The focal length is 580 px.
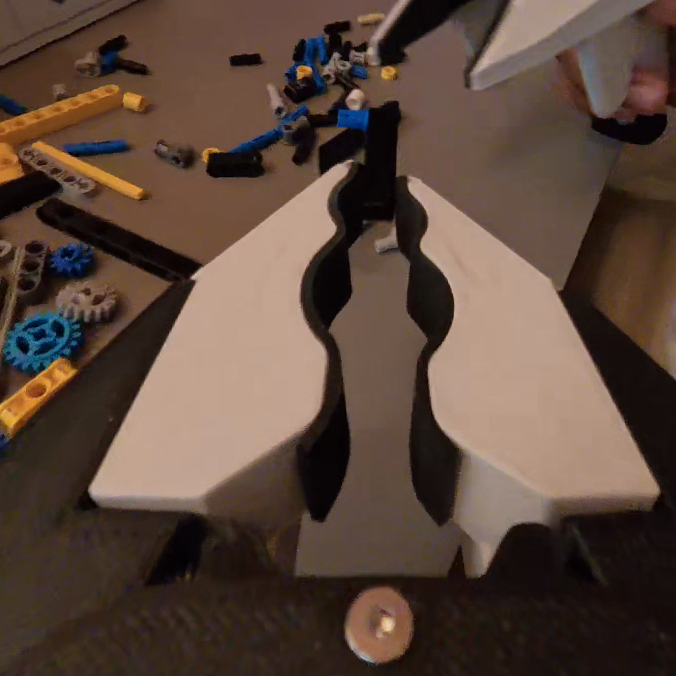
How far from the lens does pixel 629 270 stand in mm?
232

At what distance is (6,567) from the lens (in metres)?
0.067

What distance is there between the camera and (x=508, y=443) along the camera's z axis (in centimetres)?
7.2

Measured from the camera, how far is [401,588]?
0.190 feet

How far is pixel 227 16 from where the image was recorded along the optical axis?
12.31 inches

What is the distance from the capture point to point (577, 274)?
0.764 ft

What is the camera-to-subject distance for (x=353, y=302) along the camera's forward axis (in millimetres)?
210

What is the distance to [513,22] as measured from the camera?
0.441 ft

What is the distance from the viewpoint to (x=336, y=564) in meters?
0.167
